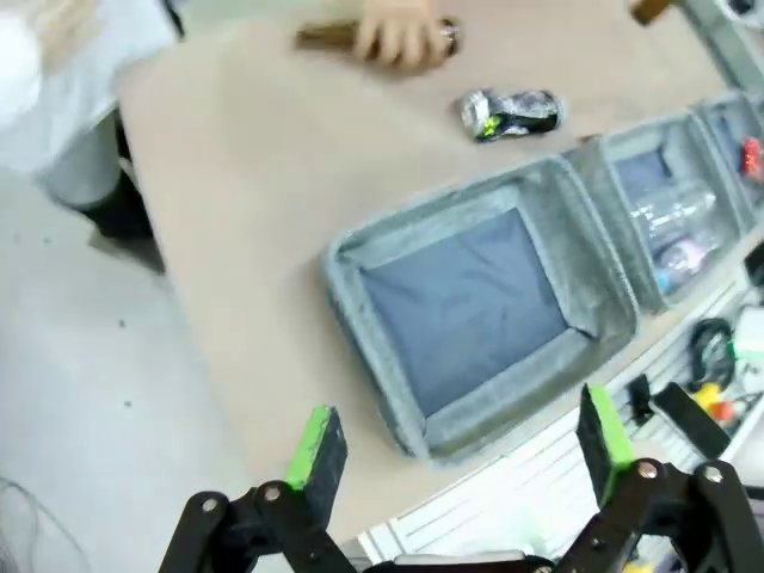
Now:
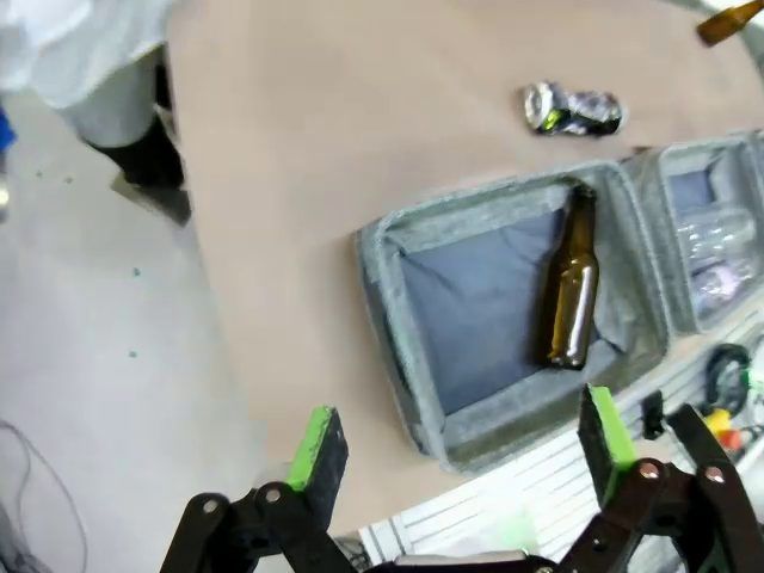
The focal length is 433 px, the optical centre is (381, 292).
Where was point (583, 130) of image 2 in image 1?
[524, 130]
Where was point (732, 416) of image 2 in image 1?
[722, 388]
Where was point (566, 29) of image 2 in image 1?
[500, 35]
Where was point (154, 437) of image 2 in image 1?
[158, 484]
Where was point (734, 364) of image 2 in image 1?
[718, 338]
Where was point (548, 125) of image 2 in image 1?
[488, 132]
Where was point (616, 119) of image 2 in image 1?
[554, 114]
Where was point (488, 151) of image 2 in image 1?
[436, 163]
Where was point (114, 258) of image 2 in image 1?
[98, 313]
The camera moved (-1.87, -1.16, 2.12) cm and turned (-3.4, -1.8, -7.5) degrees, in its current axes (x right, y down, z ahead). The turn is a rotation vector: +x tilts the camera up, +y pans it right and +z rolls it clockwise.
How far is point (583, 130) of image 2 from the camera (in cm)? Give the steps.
Match in image 1: (524, 130)
Lens distortion: too large to triangulate
Depth ≈ 46.0 cm
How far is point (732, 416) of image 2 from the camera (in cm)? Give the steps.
Match in image 1: (722, 388)
Lens distortion: too large to triangulate
Depth ≈ 66.9 cm
